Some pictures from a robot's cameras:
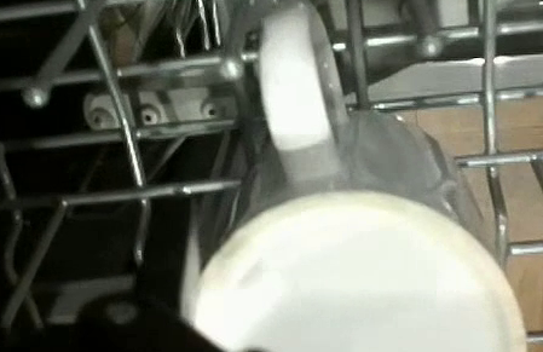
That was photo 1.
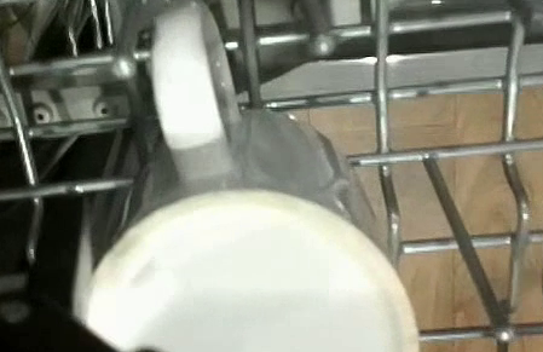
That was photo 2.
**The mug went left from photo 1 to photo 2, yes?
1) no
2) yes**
2)

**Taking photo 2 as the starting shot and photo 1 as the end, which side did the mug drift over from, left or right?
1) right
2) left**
2)

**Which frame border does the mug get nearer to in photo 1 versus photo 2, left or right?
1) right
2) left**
1)

